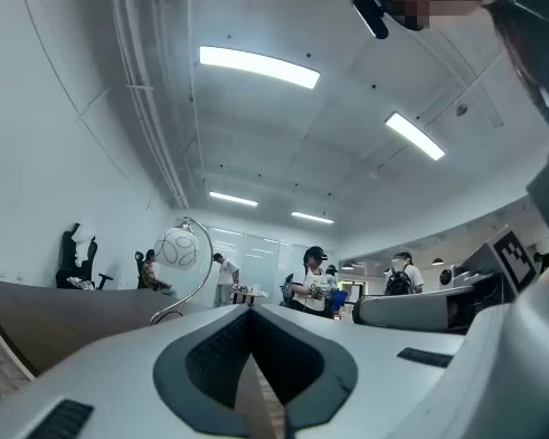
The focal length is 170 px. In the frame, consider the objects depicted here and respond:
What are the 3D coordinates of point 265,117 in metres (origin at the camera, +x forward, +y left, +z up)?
(2.806, 0.129, 1.869)

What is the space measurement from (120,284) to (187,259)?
350.8 cm

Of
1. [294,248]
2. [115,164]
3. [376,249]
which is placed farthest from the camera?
[294,248]

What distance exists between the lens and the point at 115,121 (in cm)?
150.4

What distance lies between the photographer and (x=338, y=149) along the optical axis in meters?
3.317

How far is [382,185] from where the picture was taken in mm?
4174

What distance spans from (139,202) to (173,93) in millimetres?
2140

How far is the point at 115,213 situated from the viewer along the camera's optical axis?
202.9 centimetres

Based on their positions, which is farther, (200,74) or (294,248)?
(294,248)

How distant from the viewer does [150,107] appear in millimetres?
1535

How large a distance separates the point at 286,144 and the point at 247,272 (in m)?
3.413

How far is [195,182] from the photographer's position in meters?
4.583

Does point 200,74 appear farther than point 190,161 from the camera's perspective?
No

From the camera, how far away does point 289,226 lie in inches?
212.08

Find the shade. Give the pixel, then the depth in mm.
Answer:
(177, 251), 389 mm

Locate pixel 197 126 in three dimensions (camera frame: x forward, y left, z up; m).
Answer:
(2.193, 1.145, 1.426)

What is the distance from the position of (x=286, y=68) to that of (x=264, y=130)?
1.854 meters

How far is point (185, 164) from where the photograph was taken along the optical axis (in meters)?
3.858
